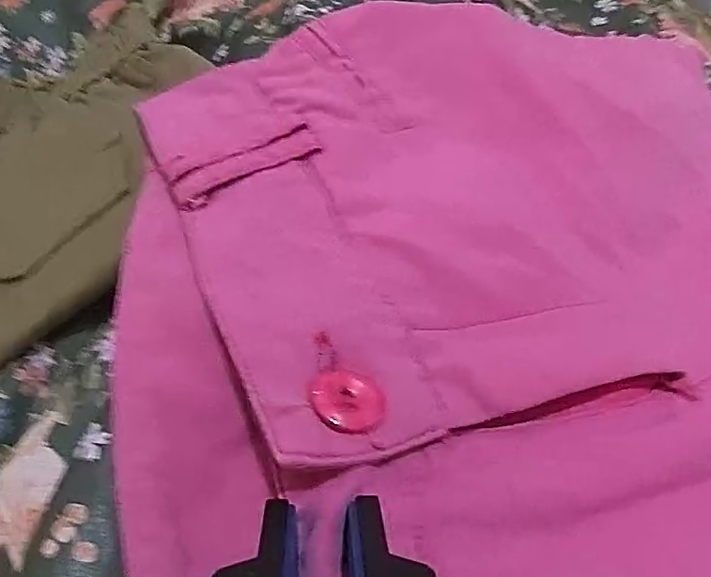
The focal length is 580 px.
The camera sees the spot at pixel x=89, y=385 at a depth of 16.7cm.
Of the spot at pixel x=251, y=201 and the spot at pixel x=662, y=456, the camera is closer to the spot at pixel x=662, y=456.
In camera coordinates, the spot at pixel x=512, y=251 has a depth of 17.1cm.
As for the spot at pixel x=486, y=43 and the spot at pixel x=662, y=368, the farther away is the spot at pixel x=486, y=43.
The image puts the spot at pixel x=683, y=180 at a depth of 23.3cm.
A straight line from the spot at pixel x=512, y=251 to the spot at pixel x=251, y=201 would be 7.9cm long.
